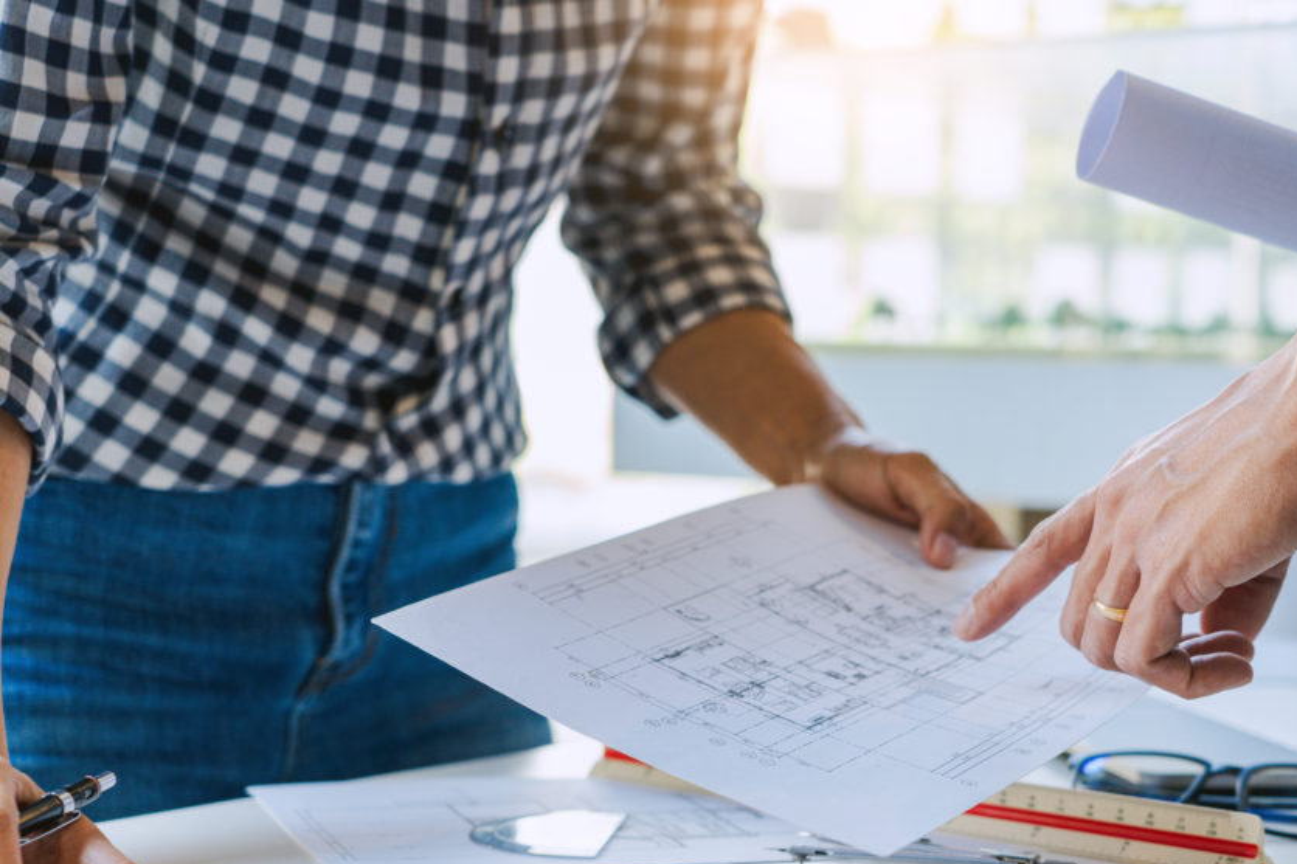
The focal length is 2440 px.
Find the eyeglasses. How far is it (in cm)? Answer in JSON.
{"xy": [1254, 791], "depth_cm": 110.0}
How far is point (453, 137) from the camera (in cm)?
123.2
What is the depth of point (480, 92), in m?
1.233
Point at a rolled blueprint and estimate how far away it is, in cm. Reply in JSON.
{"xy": [1245, 172], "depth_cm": 103.1}
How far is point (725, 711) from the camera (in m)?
0.961
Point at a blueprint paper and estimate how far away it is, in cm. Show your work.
Pixel: (784, 664)
Endpoints: (377, 619), (1120, 709)
Apparent span = √((1120 − 377)² + (709 − 619)²) = 748 px
Physical span ≈ 30.7 cm
Depth = focal length × physical span ÷ apparent span = 2440 × 30.7 ÷ 748 = 100.1 cm
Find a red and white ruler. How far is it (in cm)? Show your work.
Pixel: (1077, 824)
Endpoints: (596, 768), (1272, 863)
Apparent span = √((1272 − 596)² + (863 − 768)²) = 683 px
Physical span ≈ 28.3 cm
Depth = focal length × physical span ÷ apparent span = 2440 × 28.3 ÷ 683 = 101.1 cm
